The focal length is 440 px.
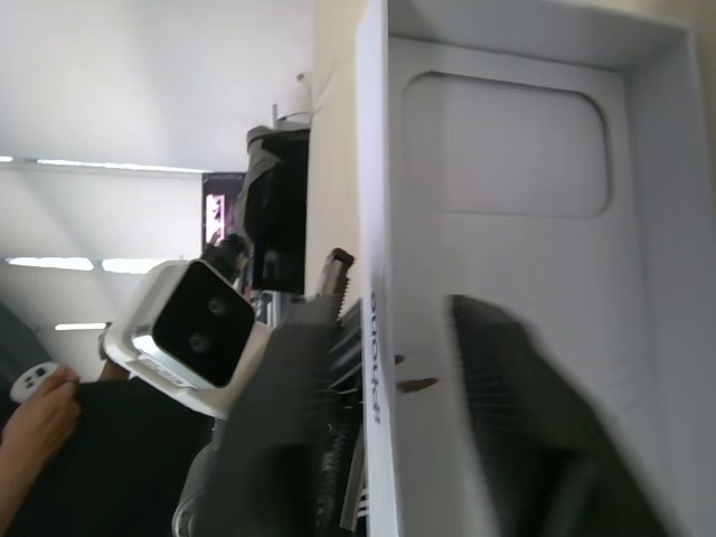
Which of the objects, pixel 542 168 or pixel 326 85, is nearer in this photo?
pixel 542 168

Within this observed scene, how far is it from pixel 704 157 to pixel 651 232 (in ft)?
0.073

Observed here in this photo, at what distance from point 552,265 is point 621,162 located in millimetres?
38

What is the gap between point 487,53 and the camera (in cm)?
11.9

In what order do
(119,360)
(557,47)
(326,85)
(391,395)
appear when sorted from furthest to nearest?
(326,85)
(119,360)
(557,47)
(391,395)

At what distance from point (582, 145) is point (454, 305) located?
6.8 cm

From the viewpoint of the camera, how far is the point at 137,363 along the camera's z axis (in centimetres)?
16.3

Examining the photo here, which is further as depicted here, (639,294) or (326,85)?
(326,85)

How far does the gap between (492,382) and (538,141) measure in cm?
7.8

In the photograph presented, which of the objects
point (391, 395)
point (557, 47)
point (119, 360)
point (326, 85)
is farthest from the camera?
point (326, 85)

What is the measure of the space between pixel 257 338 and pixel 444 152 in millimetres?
121

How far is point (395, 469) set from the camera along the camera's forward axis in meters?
0.088

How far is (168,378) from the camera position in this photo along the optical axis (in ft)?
0.558

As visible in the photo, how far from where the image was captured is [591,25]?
108mm

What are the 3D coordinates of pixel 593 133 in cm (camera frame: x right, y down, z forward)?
(6.8, -3.8, 12.3)

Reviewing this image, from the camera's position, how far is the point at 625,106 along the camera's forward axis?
0.126 meters

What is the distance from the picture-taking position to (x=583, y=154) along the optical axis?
0.399 ft

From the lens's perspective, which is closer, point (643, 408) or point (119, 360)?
point (643, 408)

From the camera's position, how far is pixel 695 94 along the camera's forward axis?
108 mm

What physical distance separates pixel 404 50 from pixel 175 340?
4.93 inches

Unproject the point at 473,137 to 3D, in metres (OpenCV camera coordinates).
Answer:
(0.032, -0.035, 0.117)

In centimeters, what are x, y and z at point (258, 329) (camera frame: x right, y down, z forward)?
(-4.1, 2.7, 19.5)

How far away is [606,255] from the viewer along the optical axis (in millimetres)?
118
